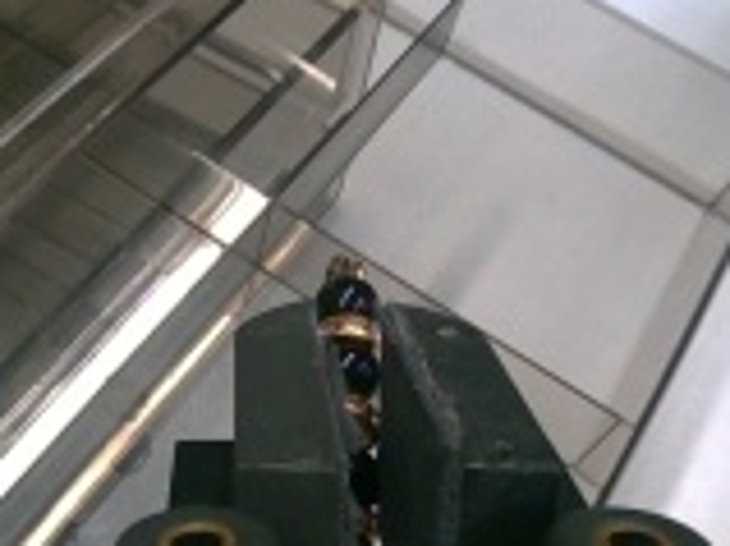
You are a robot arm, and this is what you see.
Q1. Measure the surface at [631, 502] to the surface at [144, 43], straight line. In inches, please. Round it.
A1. 6

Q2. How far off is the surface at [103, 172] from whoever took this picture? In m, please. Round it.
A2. 0.16

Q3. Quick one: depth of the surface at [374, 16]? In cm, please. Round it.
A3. 23

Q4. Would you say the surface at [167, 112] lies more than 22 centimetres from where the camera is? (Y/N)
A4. N

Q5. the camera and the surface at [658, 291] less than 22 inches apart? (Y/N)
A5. Y

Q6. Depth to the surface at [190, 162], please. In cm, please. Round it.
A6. 18

